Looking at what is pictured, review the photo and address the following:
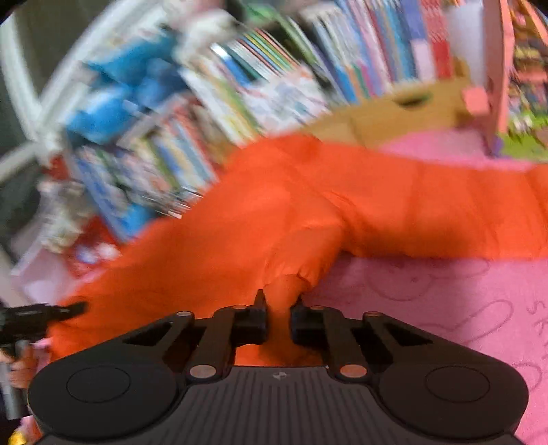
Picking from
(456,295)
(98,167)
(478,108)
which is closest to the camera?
(456,295)

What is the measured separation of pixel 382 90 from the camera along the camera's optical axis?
36.7 cm

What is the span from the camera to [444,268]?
17.6cm

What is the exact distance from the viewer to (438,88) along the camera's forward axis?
0.322 m

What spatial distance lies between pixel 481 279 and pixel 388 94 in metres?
0.350

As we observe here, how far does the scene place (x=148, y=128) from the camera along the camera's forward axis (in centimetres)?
46.5

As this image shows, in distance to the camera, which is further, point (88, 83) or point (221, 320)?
point (88, 83)

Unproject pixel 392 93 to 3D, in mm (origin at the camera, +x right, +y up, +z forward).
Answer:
(193, 244, 359)

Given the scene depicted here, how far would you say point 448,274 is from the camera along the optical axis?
0.170 m

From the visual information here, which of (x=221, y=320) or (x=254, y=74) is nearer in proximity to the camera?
(x=221, y=320)

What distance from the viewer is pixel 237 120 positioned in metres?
0.479

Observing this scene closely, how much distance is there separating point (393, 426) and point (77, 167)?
721 millimetres

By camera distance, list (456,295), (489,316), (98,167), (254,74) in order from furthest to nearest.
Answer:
(98,167)
(254,74)
(456,295)
(489,316)

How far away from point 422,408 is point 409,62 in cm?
49.9

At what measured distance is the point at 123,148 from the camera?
488 millimetres

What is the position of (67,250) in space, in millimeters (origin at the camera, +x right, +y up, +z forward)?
(-689, -46, 629)

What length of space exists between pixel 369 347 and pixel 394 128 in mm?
402

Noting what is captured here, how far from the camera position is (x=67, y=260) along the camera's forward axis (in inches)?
25.90

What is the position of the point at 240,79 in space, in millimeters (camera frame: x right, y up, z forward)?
(-74, 304, 429)

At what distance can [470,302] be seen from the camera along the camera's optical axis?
0.142 meters

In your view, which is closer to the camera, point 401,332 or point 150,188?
point 401,332

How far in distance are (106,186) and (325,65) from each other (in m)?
0.553

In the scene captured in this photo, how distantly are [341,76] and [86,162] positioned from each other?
0.597 metres
